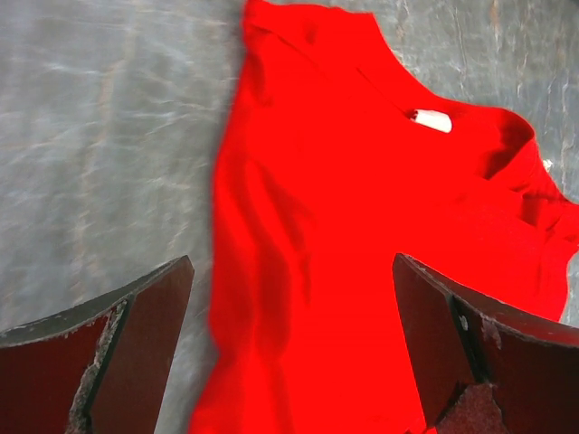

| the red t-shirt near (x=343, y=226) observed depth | 211 millimeters |
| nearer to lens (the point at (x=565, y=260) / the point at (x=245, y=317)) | The point at (x=245, y=317) |
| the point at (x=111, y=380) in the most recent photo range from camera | 84 millimeters |
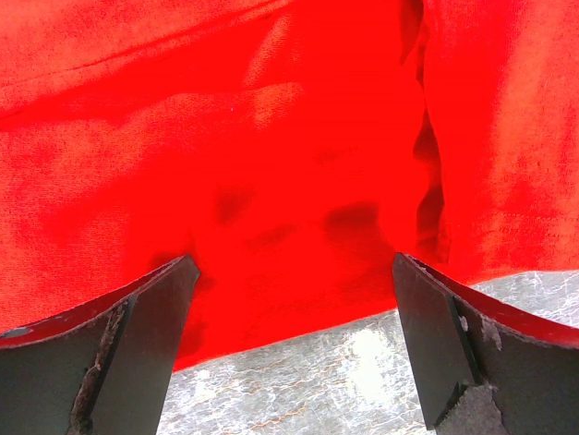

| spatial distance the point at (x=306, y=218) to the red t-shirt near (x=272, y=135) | 36 millimeters |
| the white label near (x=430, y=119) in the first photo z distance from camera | 241 millimeters |
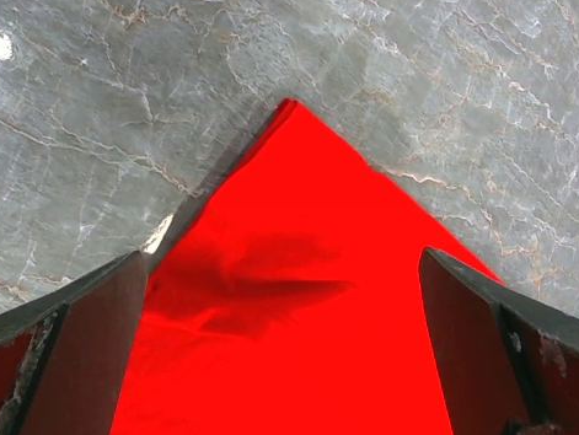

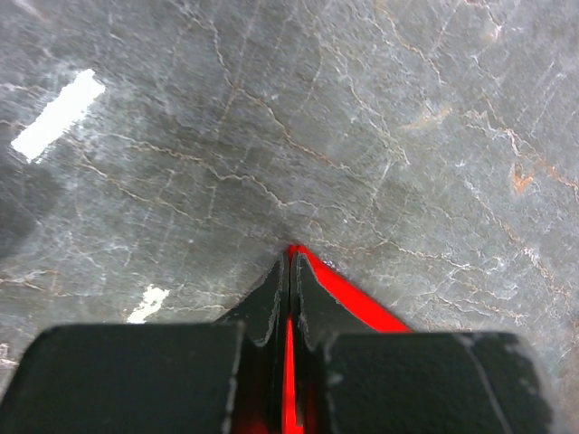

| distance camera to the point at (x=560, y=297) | 252 millimeters |
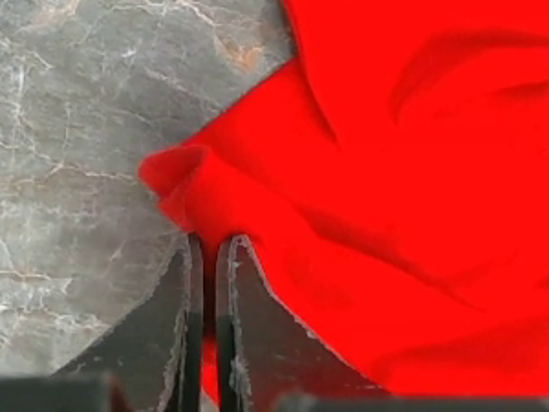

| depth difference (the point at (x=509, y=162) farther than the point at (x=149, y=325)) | 227 millimeters |
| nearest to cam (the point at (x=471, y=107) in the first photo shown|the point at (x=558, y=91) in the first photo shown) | The point at (x=471, y=107) in the first photo shown |
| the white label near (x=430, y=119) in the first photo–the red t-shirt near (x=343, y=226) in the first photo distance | 101 millimeters |
